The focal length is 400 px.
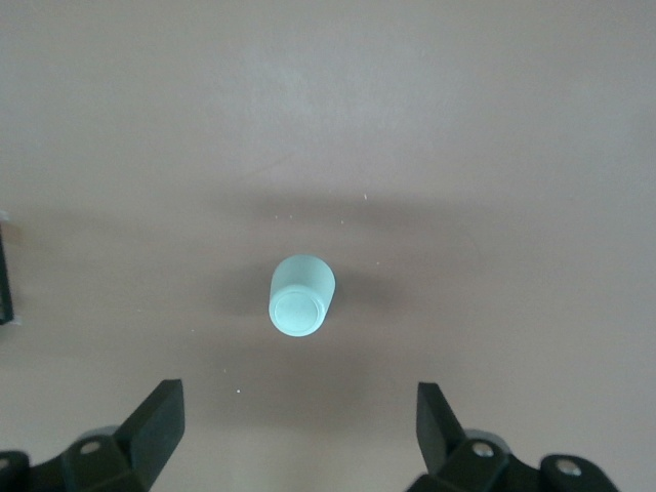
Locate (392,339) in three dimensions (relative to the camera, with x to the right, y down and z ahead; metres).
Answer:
(0.077, 0.116, 0.499)

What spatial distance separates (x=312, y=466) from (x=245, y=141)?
1.448 feet

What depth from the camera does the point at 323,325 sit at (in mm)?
494

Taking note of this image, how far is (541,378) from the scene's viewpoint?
0.511 meters

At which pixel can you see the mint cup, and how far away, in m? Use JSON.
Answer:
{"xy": [302, 297], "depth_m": 0.394}

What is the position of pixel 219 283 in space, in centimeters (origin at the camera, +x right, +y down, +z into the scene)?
(-13.4, 4.3, 48.1)

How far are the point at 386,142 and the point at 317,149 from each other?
0.077 meters

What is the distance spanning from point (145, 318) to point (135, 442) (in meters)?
0.420

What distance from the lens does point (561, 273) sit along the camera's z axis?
1.557 feet

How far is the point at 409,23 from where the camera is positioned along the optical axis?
407 millimetres

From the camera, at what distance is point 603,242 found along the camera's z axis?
46.4cm

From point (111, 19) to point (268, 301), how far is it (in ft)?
1.142

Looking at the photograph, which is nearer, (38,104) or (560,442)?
(38,104)

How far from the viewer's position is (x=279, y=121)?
43.3 centimetres

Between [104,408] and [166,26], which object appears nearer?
[166,26]

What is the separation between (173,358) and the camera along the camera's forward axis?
50.7cm

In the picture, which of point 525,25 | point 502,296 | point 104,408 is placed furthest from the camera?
point 104,408

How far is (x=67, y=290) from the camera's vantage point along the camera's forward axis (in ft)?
1.590
